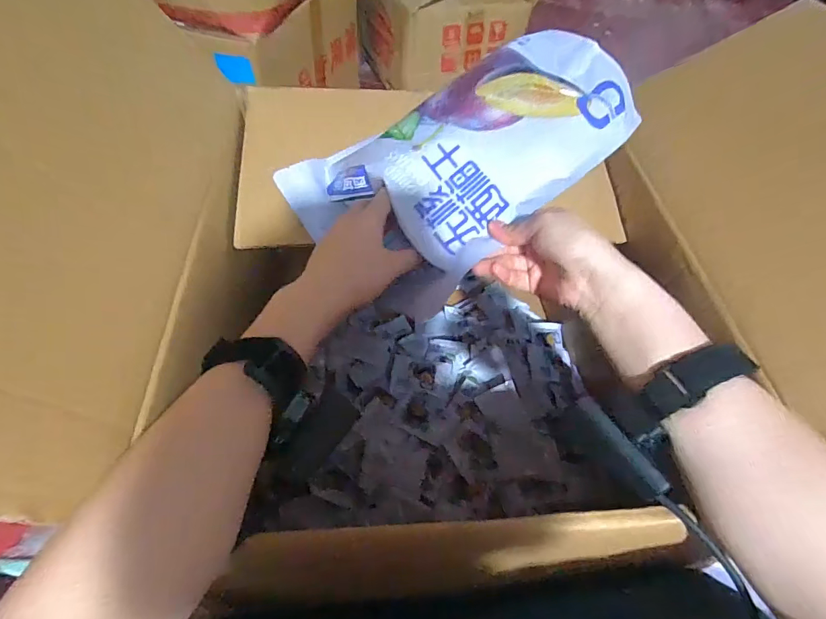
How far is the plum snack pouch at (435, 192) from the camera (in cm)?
42.9
